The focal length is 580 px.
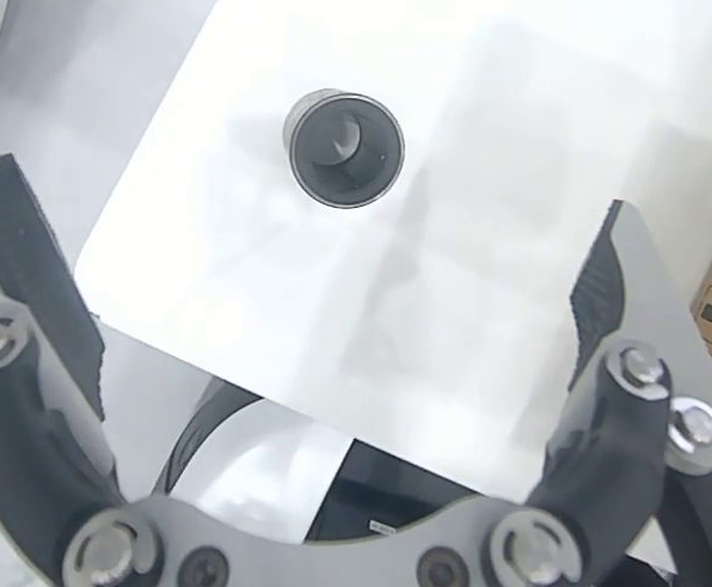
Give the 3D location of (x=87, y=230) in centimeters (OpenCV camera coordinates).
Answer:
(-43.2, -9.8, 90.3)

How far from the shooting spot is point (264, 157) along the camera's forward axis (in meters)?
0.31

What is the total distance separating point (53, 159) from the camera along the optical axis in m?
0.85

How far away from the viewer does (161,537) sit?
6.8 cm

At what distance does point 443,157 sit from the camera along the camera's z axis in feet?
1.07

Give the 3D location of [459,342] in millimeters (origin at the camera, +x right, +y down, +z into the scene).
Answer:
(64, 29, 370)

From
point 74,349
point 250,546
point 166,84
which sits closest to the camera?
point 250,546

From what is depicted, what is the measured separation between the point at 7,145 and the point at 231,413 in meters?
0.53

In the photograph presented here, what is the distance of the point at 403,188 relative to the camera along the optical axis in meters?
0.33

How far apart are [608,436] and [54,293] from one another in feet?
0.29

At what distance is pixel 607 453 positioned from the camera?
0.08 metres

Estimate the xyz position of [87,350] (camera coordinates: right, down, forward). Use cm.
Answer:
(-4.5, 1.0, 9.8)

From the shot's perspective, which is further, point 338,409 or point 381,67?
point 338,409

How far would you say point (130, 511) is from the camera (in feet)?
0.22

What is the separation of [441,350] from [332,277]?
0.279ft

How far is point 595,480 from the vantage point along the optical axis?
8.0cm

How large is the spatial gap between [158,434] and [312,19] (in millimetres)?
920

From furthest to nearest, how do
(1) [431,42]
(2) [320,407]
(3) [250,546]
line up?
(2) [320,407], (1) [431,42], (3) [250,546]

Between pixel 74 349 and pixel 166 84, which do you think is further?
pixel 166 84

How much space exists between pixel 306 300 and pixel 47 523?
0.905 feet

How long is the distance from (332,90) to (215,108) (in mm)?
64

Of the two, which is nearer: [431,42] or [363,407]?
[431,42]

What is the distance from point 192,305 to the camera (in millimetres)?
333
